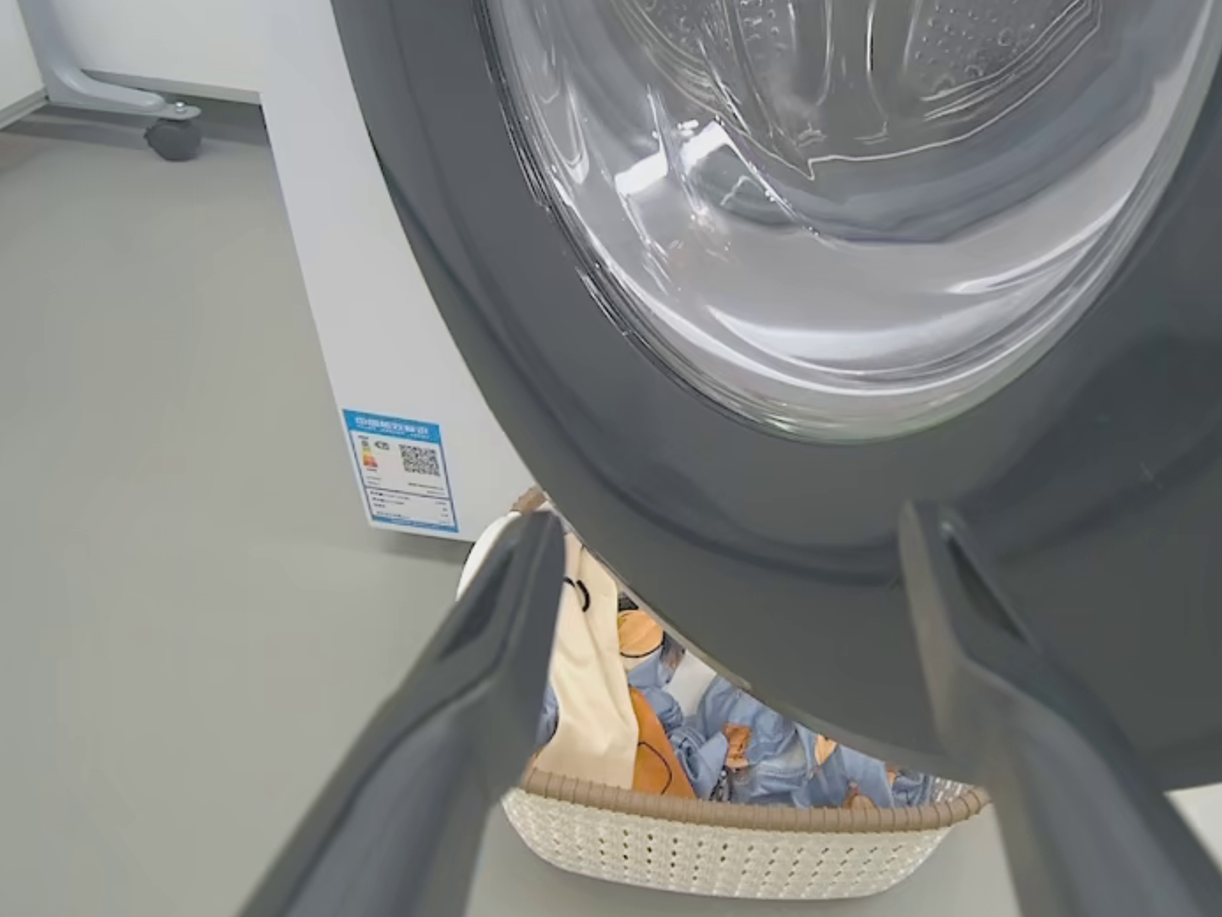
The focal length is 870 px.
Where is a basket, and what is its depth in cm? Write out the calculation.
Position in the image: (625, 836)
Edges: (516, 831), (941, 842)
Span in the image = √((941 − 516)² + (842 − 831)²) = 425 px
Actual span ≈ 21.2 cm
Distance = focal length × actual span / span in the image = 870 × 21.2 / 425 = 43.4 cm
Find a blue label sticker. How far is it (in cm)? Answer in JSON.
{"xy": [399, 445], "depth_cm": 58.2}
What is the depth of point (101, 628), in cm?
57.7
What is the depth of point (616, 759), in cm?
43.5
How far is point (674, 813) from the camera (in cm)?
38.2
